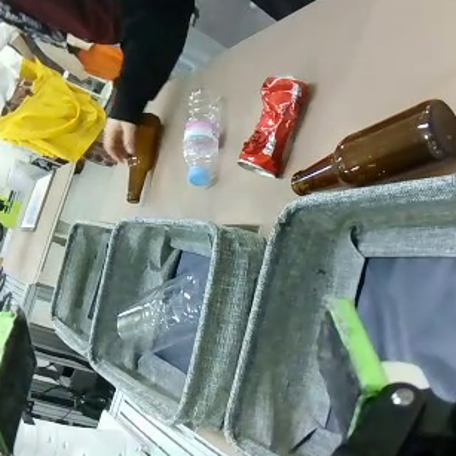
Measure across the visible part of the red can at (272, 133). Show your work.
Physical size ≈ 12.3 cm
Opposite edges: (259, 172), (291, 78)
Size in the image = √((291 − 259)² + (172 − 78)²) = 99 px
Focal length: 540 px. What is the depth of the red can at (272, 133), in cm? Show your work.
Depth = focal length × physical size / size in the image = 540 × 12.3 / 99 = 67.1 cm
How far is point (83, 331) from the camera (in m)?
0.96
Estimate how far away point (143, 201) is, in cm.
105.4
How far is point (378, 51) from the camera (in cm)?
55.2
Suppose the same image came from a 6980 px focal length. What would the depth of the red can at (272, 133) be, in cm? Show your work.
Depth = focal length × physical size / size in the image = 6980 × 12.3 / 99 = 867.2 cm
